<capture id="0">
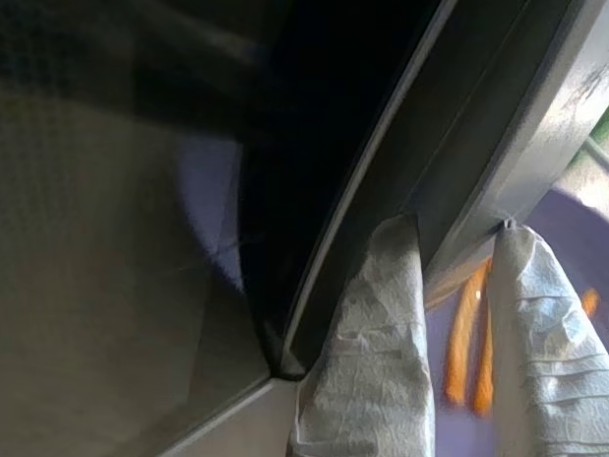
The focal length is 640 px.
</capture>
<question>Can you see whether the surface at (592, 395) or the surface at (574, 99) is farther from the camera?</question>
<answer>surface at (574, 99)</answer>
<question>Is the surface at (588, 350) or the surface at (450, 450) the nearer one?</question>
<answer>surface at (588, 350)</answer>
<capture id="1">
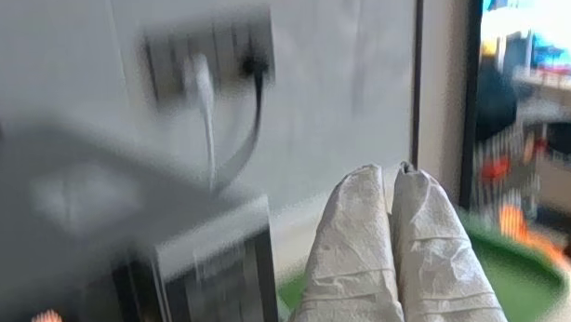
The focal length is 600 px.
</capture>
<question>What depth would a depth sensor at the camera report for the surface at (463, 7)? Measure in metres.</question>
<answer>1.076</answer>
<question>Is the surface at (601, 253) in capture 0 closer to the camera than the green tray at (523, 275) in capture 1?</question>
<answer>yes</answer>
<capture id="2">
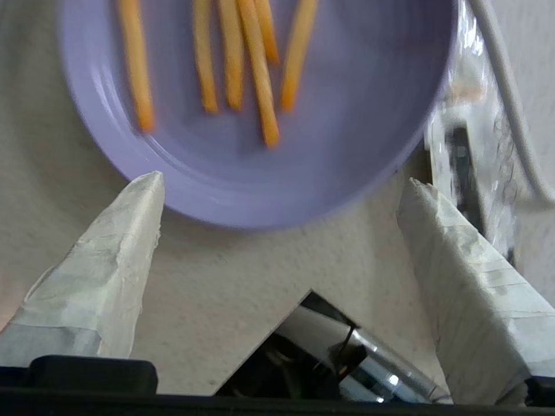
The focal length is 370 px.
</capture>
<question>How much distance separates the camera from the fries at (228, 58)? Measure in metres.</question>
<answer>0.204</answer>
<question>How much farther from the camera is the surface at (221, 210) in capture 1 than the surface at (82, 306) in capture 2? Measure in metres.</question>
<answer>0.342</answer>
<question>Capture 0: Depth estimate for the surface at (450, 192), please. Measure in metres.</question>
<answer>0.121</answer>
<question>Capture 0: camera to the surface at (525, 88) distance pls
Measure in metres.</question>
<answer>0.106</answer>
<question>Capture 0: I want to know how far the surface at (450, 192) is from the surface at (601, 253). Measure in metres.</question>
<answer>0.241</answer>
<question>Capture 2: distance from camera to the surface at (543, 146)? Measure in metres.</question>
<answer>0.221</answer>
